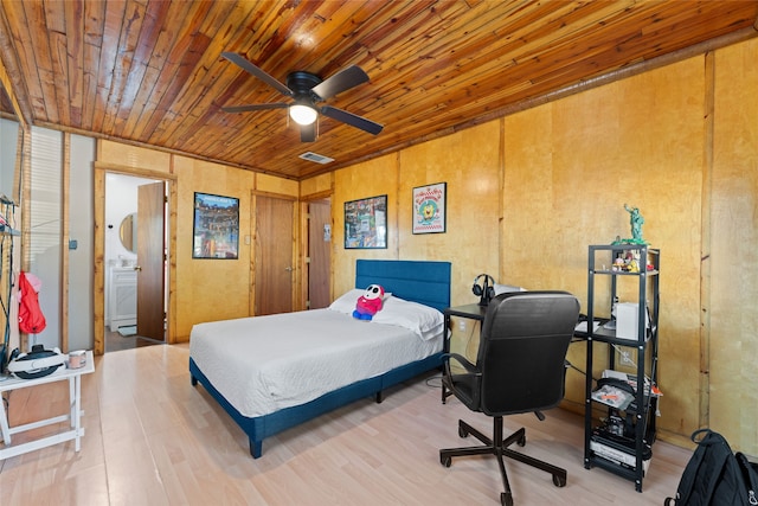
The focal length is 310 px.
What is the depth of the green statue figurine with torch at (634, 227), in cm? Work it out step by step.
Edge pixels: (626, 203), (626, 244)
Real span ≈ 27.6 cm
Span in the image = 244 - 203 = 41 px
Depth = focal length * real span / span in the image = 310 * 27.6 / 41 = 208.7 cm
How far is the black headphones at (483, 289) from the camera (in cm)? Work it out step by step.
Edge pixels: (483, 273), (483, 306)
Real span ≈ 30.4 cm
Span in the image = 306 - 273 = 33 px
Depth = focal length * real span / span in the image = 310 * 30.4 / 33 = 285.6 cm
